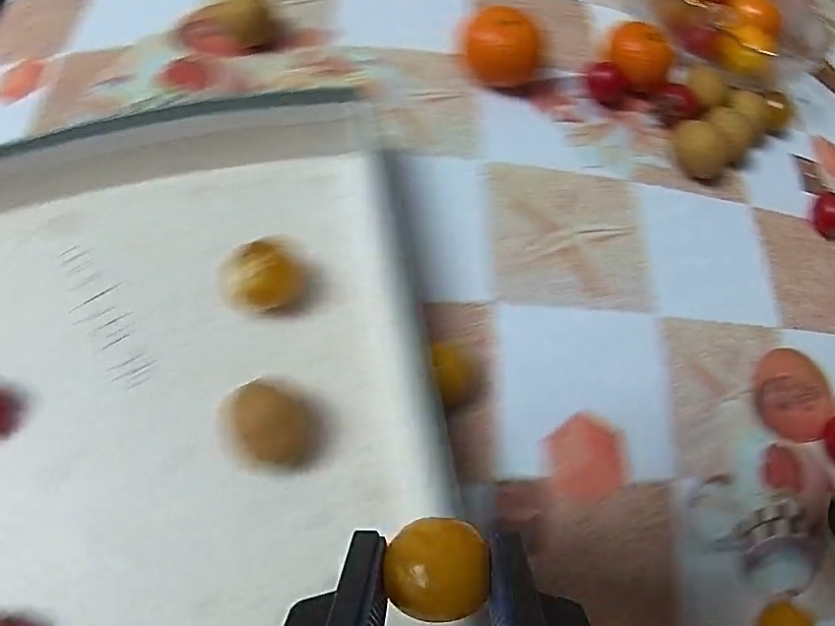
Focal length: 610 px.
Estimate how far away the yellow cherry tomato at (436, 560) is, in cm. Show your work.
Actual size ~ 2.0 cm
Opposite edges: (436, 518), (436, 622)
Size in the image = 622 - 518 = 104 px
Distance from the camera = focal length * actual size / size in the image = 610 * 2.0 / 104 = 11.7 cm
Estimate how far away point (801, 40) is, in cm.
26.5
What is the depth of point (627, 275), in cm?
22.8
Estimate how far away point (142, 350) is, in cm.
18.5
